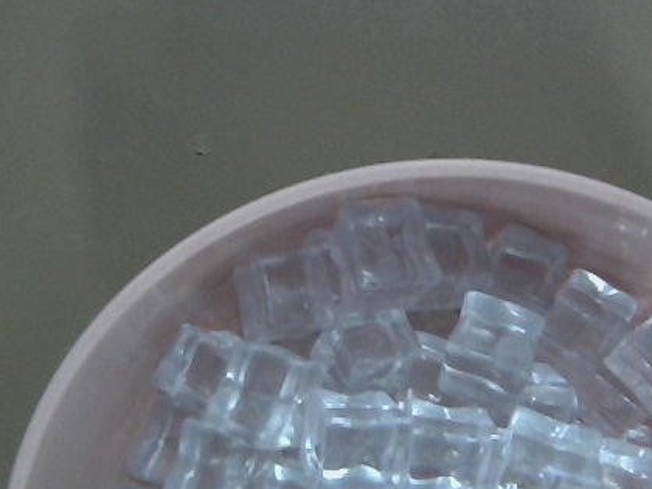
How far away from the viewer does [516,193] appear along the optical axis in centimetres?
16.7

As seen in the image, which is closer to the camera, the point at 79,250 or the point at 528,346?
the point at 528,346

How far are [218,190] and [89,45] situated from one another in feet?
0.213

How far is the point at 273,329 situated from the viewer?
20.0 cm

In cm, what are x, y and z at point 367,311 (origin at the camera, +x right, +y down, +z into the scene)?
(1.1, 1.8, 19.7)

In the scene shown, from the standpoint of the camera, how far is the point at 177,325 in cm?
20.7

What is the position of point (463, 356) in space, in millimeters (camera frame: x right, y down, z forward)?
(38, 31, 197)

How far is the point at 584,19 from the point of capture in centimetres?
23.9

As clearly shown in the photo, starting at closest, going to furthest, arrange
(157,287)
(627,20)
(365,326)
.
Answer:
(157,287)
(365,326)
(627,20)

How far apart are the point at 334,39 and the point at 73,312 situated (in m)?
0.133

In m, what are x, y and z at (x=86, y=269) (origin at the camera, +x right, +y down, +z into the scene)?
(-0.085, 0.009, 0.258)

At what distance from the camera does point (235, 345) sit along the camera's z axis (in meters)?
0.202

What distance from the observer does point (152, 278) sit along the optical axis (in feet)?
0.519

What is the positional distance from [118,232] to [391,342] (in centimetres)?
11.3

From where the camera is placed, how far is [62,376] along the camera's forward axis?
159 mm

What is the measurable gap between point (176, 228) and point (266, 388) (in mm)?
81

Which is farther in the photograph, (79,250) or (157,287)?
(79,250)

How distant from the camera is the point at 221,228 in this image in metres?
0.155

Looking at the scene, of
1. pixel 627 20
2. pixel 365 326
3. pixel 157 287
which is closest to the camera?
pixel 157 287

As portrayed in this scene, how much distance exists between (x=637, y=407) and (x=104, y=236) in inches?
7.13

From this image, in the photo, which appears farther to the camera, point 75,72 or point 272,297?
point 75,72

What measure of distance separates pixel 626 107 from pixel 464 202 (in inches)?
3.51

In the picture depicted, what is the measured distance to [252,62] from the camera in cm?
24.5
